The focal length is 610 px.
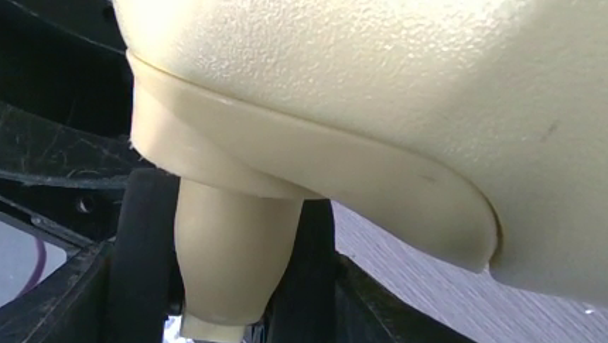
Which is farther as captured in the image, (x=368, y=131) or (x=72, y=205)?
(x=72, y=205)

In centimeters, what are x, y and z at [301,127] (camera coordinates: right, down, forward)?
(-0.1, -0.7, 9.4)

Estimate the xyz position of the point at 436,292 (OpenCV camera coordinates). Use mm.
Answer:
(79, 74, 380)

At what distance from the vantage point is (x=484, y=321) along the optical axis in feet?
1.222

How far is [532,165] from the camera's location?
8.8cm

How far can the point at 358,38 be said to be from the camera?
3.30 inches

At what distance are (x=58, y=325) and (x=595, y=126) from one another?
81mm

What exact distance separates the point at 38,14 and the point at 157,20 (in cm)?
11.3

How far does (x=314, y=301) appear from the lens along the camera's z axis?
0.408ft

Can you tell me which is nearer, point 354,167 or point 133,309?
point 354,167

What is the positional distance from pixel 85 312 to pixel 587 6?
0.300ft

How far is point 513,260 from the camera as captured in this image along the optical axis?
10.1cm

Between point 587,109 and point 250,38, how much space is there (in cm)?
4.5

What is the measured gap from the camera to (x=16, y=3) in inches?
7.02

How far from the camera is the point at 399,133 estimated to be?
0.090 m

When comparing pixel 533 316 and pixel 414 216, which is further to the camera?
pixel 533 316

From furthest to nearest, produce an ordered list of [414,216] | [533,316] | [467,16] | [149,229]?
1. [533,316]
2. [149,229]
3. [414,216]
4. [467,16]

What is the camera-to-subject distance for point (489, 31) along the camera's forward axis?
0.078 meters

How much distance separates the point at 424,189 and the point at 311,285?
0.040 metres

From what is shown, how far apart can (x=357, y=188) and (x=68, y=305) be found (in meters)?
0.052

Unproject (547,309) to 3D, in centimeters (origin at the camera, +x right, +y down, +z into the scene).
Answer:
(13.4, 7.7, 35.4)

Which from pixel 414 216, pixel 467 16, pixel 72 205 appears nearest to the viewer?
pixel 467 16

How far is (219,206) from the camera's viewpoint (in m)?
0.112
